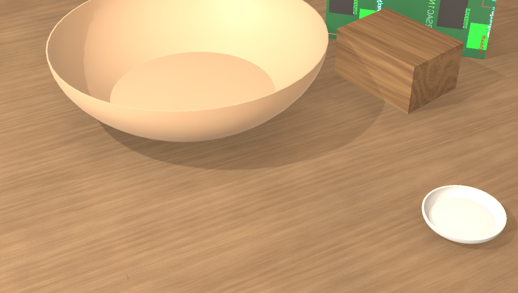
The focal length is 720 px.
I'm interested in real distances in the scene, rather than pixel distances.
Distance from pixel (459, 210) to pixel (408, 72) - 12 cm
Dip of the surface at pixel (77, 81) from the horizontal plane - 46 degrees
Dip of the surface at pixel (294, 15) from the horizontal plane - 69 degrees
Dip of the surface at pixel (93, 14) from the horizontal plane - 73 degrees
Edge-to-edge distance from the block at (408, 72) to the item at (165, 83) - 2 cm
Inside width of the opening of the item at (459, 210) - 5 cm
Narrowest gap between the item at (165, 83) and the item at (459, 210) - 11 cm
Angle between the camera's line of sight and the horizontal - 37 degrees
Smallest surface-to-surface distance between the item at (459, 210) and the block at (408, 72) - 10 cm
